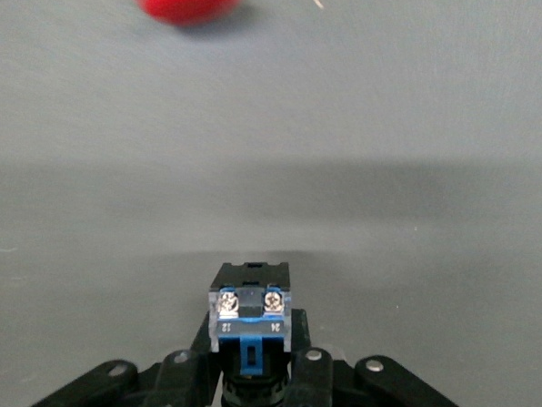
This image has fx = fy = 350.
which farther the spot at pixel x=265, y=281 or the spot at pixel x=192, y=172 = spot at pixel x=192, y=172
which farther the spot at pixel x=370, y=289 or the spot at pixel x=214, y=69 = spot at pixel x=370, y=289
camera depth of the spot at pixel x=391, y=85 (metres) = 0.167
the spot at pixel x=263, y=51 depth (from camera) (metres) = 0.164
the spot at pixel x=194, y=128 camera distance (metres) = 0.173
